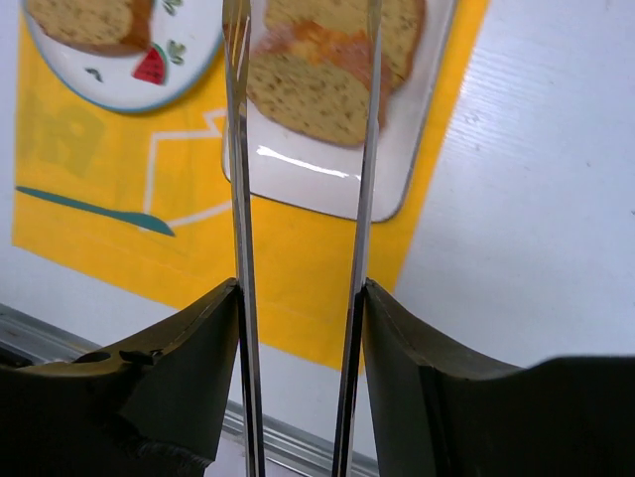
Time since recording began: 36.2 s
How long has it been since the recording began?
It has been 36.2 seconds since the recording began.
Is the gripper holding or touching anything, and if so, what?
It doesn't appear to be holding anything
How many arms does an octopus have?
Eight arms
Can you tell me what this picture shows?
A gripper with two long metal fingers is above a white table, where slices of bread sit on two plates on a decorated mat.
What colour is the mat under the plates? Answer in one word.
Yellow
